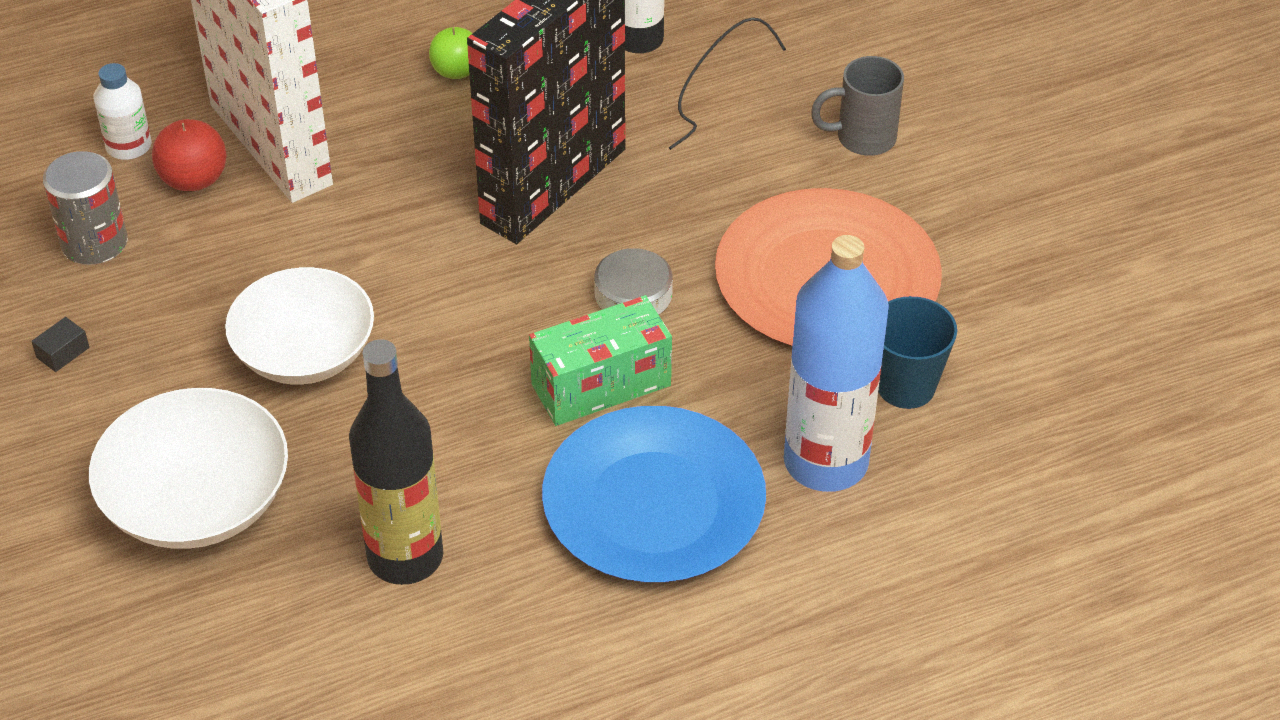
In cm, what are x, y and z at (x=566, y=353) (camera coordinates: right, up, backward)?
(-7.5, 0.7, -229.5)

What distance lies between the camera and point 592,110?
2.503 metres

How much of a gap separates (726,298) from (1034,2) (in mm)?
656

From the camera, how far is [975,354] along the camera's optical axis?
2.403 m

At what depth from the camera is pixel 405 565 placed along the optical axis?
2177mm

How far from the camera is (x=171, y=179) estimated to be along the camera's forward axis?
8.283 ft

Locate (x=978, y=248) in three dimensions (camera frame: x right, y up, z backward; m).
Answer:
(0.379, 0.125, -2.508)

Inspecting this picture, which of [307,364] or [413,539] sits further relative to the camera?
[307,364]

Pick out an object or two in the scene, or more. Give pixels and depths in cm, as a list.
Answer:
- box [544, 106]: 241.3 cm

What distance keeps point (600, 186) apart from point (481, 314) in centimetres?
23.7

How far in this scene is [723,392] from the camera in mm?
2366

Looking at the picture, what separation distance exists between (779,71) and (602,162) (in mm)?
273

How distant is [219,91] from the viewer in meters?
2.604

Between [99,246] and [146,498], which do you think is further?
[99,246]

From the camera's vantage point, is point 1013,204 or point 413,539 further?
point 1013,204

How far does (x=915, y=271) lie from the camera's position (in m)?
2.468

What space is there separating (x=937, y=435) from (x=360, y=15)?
93.8 centimetres

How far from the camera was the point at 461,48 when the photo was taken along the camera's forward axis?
2.653 metres
